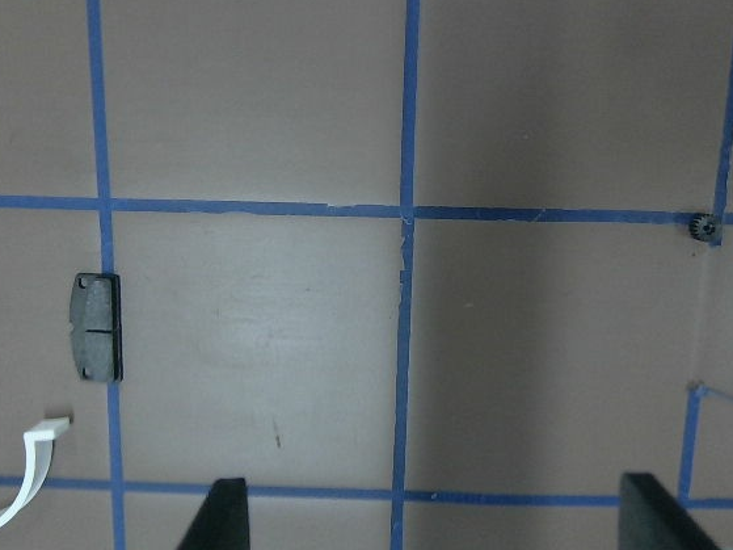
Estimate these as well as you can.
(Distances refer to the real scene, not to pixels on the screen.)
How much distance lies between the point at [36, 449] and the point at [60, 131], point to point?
approx 254 mm
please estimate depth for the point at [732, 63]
443 mm.
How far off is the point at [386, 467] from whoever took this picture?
514 mm, roughly.
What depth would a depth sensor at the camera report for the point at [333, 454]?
514 mm from the camera.
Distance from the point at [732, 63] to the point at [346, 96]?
Straight line: 288 mm.
